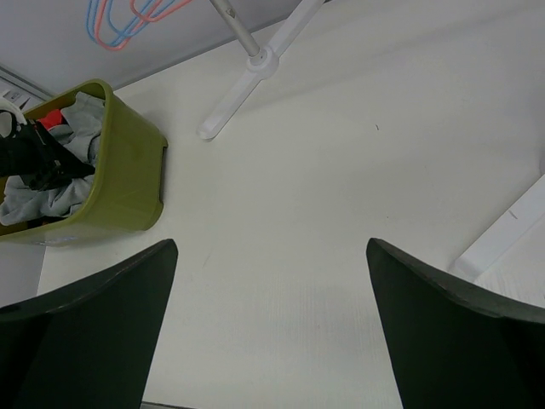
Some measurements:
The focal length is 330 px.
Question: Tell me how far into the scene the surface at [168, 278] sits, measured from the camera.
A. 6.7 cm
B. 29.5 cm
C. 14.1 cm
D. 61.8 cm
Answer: C. 14.1 cm

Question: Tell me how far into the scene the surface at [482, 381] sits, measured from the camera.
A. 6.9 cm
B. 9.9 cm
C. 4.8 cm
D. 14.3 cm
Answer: A. 6.9 cm

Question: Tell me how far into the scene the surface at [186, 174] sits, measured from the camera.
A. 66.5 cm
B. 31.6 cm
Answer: A. 66.5 cm

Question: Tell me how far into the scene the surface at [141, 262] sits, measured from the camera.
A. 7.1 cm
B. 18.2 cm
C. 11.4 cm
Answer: C. 11.4 cm

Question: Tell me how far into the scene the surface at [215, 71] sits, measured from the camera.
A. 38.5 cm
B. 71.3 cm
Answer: B. 71.3 cm

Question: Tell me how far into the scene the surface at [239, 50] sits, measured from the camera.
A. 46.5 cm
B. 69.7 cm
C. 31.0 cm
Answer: B. 69.7 cm

